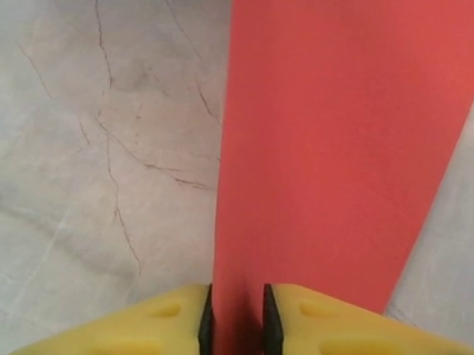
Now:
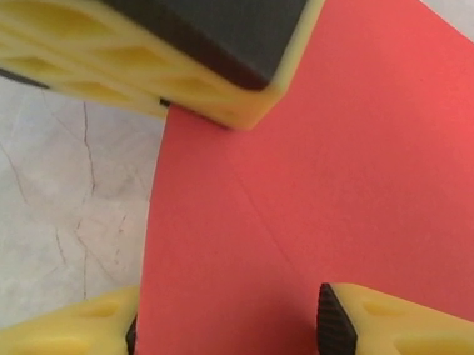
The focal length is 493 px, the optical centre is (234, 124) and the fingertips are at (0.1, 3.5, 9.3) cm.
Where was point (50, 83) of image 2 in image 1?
out of view
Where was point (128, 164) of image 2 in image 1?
[142, 62]
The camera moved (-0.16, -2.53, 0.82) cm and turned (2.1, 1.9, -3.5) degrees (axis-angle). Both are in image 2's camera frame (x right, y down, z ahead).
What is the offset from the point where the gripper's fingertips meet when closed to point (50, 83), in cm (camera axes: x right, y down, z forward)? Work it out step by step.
In image 1: out of view, so can't triangulate
Depth ≈ 7.8 cm
Right of the camera = (x − centre x) × depth ÷ focal length = (50 − 234) × 7.8 ÷ 493 = -2.9 cm
Down from the camera = (y − centre y) × depth ÷ focal length = (83 − 124) × 7.8 ÷ 493 = -0.6 cm
Offset = (right, down, depth) − fingertips = (-2.9, -0.6, 7.8) − (0.1, 3.5, 9.3) = (-3.0, -4.1, -1.5) cm
Would the fingertips close on that exact spot? no
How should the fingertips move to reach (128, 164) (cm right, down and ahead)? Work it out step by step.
In image 1: (142, 62)
Lens distortion: small
Corrected for the turn = (142, 62) rotated by (-2.1, -1.9, 3.5) degrees = (129, 74)
Shift in y = 74 − 164 = -90 px
Pixels from centre = 74 − 124 = -50 px
Depth = (focal length × move down − pixels from centre × move ahead) ÷ shift = (493 × (-2.53) − (-50) × 0.82) ÷ (-90) = (-1247.29 − (-41)) ÷ (-90) = -1206.29 ÷ (-90) = 13.4 cm
Right of the camera = (x − centre x) × depth ÷ focal length = (128 − 234) × 13.4 ÷ 493 = -2.9 cm
Down from the camera = (y − centre y) × depth ÷ focal length = (164 − 124) × 13.4 ÷ 493 = 1.1 cm
Offset = (right, down, depth) − fingertips = (-2.9, 1.1, 13.4) − (0.1, 3.5, 9.3) = (-3.0, -2.4, 4.1) cm
Would the fingertips close on that exact spot? no
